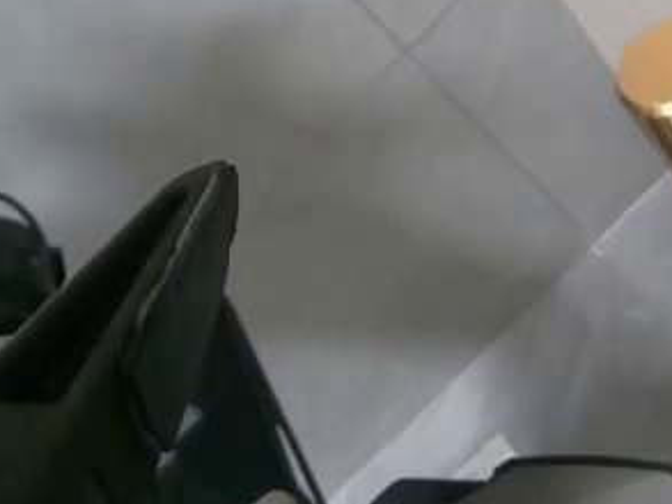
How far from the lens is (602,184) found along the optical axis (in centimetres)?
80.3

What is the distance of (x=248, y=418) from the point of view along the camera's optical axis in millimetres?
520

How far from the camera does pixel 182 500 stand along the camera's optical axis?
505 millimetres

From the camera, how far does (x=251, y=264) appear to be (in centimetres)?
81.4

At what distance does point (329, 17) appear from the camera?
64.4 centimetres

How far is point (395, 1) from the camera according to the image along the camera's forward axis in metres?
0.641

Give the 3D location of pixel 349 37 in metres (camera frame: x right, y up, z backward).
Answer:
(0.013, 0.189, -0.659)

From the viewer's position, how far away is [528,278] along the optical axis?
2.861 feet

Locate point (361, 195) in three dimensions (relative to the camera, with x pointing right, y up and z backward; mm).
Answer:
(27, 58, -770)

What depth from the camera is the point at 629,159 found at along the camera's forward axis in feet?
2.586

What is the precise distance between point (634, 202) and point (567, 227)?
8.5 cm

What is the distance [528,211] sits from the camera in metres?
0.810

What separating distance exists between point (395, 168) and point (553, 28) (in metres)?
0.208

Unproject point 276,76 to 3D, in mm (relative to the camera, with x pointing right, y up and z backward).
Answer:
(-51, 156, -674)
